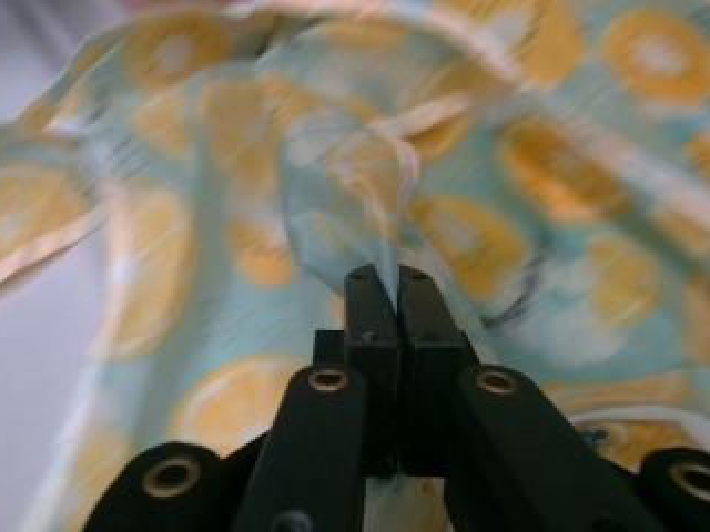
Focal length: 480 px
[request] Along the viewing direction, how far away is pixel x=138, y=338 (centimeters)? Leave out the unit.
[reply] 14.5
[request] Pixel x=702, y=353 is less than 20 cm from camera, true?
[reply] yes
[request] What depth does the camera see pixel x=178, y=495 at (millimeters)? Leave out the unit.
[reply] 53
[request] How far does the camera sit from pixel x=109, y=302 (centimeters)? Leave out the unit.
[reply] 15.3
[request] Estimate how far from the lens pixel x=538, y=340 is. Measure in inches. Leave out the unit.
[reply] 5.1
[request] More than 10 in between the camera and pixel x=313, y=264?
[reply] no
